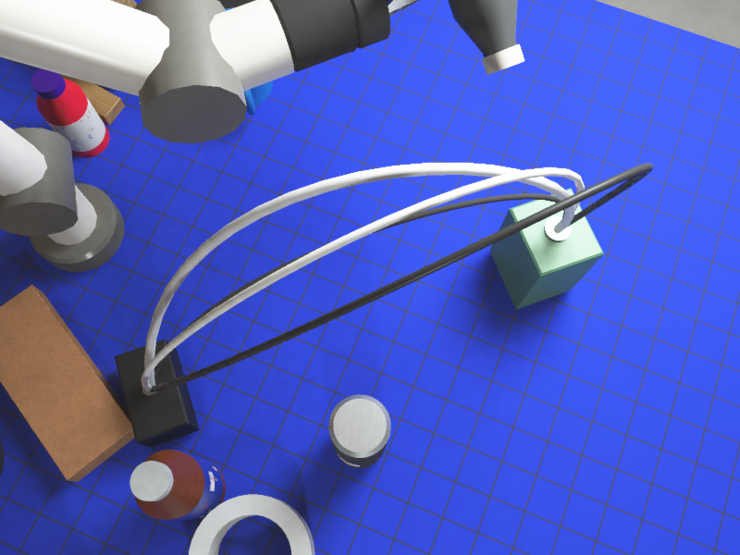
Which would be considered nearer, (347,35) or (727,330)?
(347,35)

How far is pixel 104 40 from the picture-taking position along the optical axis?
0.450 meters

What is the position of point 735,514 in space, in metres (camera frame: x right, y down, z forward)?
(0.364, 0.236, 0.714)

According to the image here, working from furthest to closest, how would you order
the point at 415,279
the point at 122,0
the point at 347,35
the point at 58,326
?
the point at 122,0
the point at 58,326
the point at 347,35
the point at 415,279

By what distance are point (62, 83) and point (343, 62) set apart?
32.4 cm

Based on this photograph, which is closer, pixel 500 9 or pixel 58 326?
pixel 500 9

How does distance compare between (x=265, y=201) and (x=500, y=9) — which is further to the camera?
(x=265, y=201)

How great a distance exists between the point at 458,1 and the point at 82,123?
45.2 cm

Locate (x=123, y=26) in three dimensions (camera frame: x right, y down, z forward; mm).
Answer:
(-157, -160, 456)

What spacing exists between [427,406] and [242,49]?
0.414 m

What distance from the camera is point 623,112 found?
86.1cm

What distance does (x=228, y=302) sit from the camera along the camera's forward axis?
50.7cm

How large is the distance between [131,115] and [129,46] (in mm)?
415

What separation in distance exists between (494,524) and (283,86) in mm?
549

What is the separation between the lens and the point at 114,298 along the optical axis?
0.778 metres

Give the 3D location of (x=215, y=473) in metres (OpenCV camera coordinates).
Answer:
(-0.147, 0.185, 0.679)

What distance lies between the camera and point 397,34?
89.2 cm

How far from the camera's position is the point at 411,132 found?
84.8 centimetres

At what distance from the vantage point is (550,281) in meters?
0.709

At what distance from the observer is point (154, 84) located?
0.468 metres

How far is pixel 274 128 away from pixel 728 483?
0.623 meters

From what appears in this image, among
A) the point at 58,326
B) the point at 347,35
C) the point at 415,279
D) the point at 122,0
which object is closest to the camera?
the point at 415,279

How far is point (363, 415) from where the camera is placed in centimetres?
60.8
